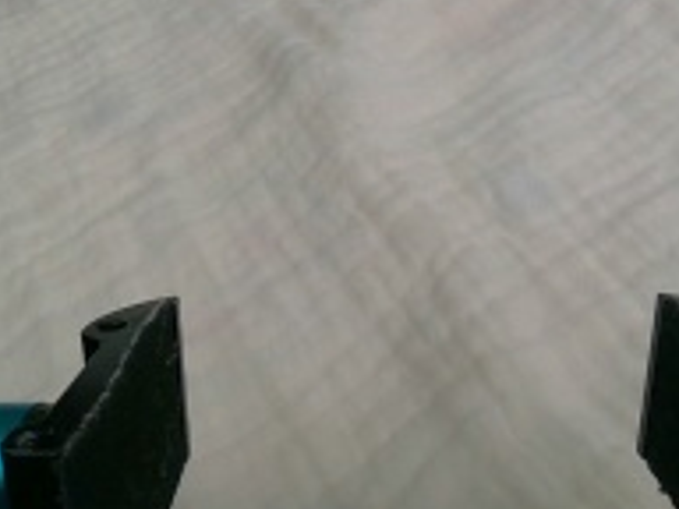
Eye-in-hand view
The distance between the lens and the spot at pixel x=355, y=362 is 147 mm.
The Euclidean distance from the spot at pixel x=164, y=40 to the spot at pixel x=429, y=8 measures 77 mm.
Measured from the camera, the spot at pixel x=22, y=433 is 70 mm away.
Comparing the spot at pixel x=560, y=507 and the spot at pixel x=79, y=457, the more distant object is the spot at pixel x=560, y=507.
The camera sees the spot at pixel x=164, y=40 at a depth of 229 mm.
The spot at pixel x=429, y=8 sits 219 mm from the camera.
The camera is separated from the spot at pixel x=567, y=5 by 211 mm.
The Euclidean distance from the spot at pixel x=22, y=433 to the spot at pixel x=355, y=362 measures 83 mm.
